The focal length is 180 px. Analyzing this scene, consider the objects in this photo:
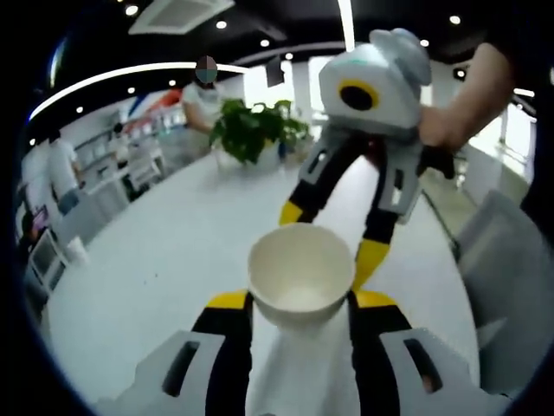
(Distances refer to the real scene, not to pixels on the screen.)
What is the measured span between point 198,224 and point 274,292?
1.287ft

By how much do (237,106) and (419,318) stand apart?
0.782 meters

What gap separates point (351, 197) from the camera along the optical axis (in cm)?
48.9

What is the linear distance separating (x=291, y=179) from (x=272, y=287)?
512mm

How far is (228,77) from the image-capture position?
4062 mm

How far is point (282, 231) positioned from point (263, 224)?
0.279 metres

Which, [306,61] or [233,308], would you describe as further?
[306,61]

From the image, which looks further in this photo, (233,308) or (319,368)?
(319,368)

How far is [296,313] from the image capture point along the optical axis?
0.298ft

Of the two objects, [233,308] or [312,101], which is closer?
[233,308]

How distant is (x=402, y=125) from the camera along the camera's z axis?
102 millimetres

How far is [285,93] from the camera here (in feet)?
14.104

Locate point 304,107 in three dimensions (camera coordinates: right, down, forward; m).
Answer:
(0.211, -2.859, 4.436)

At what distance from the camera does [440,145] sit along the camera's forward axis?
0.379 feet

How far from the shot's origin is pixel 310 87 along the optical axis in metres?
4.126

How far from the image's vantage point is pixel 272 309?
96mm

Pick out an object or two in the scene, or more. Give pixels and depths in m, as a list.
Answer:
- white paper cup (300, 275): 0.145 m
- potted plant (255, 130): 0.569 m
- wide white table (156, 259): 0.327 m

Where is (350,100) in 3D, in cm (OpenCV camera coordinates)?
(3.7, -7.7, 10.5)
